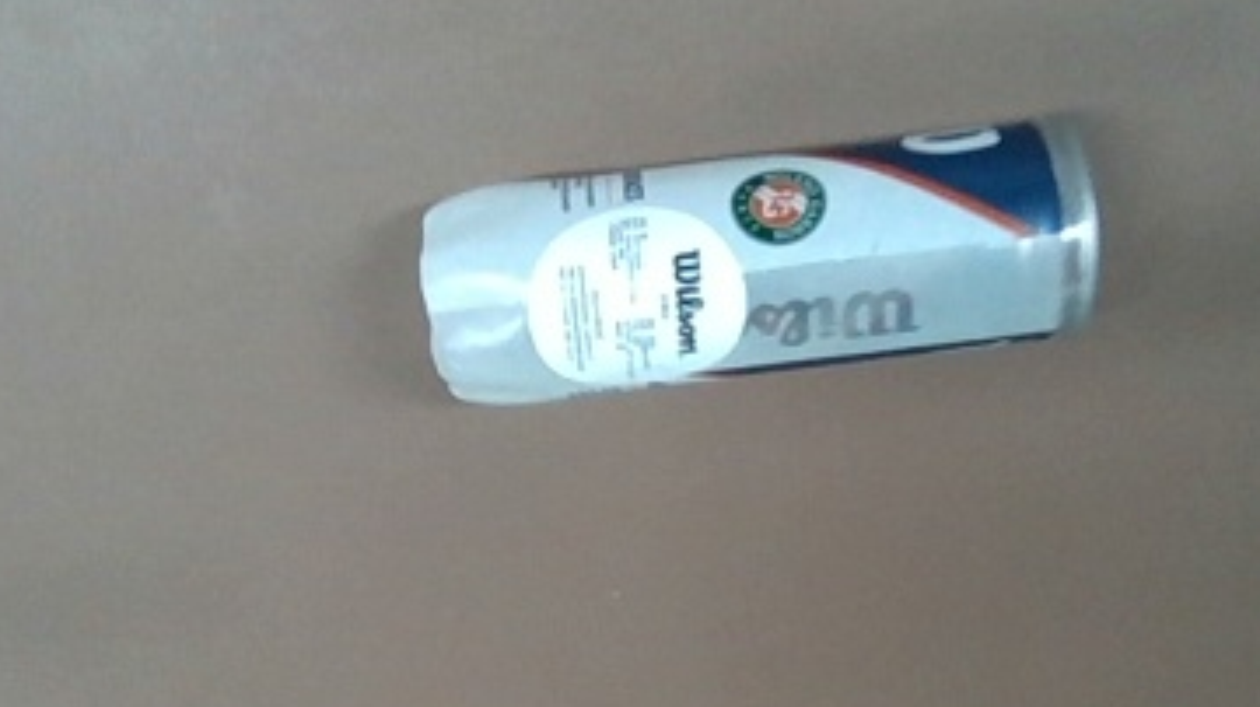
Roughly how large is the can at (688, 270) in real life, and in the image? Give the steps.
True size ≈ 21.7 cm
Edge pixels: (423, 304), (1097, 218)
Apparent size = √((1097 − 423)² + (304 − 218)²) = 679 px
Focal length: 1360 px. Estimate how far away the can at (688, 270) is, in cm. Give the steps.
Distance from the camera = focal length × true size / apparent size = 1360 × 21.7 / 679 = 43.5 cm
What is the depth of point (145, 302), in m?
0.517
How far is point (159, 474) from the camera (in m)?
0.539
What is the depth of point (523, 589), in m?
0.551
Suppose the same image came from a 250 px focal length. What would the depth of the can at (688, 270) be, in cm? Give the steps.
Distance from the camera = focal length × true size / apparent size = 250 × 21.7 / 679 = 8.0 cm
